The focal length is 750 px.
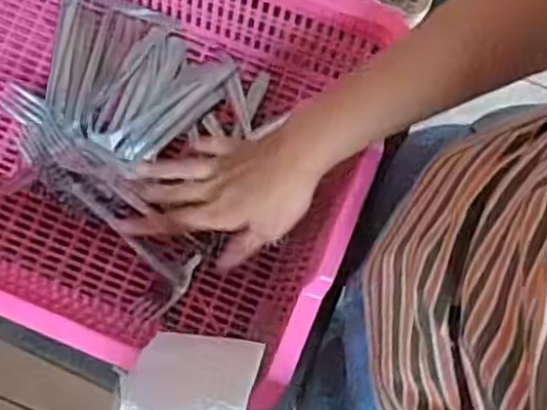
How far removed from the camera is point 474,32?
17.13 inches

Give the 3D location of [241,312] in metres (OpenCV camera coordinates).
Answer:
(-0.027, 0.088, 0.616)

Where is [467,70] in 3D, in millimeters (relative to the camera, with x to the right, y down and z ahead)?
(114, -80, 452)

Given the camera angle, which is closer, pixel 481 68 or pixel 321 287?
pixel 481 68

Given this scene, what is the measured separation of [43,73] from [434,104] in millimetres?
337

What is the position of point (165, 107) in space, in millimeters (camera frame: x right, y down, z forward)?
(-92, -83, 627)

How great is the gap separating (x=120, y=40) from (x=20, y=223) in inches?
7.06

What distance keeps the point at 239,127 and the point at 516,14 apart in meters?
0.27

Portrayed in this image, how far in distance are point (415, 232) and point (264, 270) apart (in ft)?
0.70

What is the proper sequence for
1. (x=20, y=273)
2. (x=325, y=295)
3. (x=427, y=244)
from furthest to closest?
(x=20, y=273) → (x=325, y=295) → (x=427, y=244)

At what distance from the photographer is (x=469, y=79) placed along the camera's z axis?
1.498 ft

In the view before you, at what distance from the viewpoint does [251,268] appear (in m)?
0.62

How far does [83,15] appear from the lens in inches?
25.03

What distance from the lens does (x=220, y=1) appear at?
0.60m

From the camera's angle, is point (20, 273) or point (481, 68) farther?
point (20, 273)

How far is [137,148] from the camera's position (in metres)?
0.61

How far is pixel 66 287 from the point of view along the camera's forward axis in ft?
1.97

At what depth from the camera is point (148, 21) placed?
2.100ft

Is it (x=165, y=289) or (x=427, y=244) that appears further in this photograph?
(x=165, y=289)

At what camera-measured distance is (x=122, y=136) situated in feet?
2.02

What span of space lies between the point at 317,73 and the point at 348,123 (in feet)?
0.52

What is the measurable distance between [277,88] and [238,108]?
39 mm

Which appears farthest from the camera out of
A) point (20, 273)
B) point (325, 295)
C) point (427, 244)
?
point (20, 273)
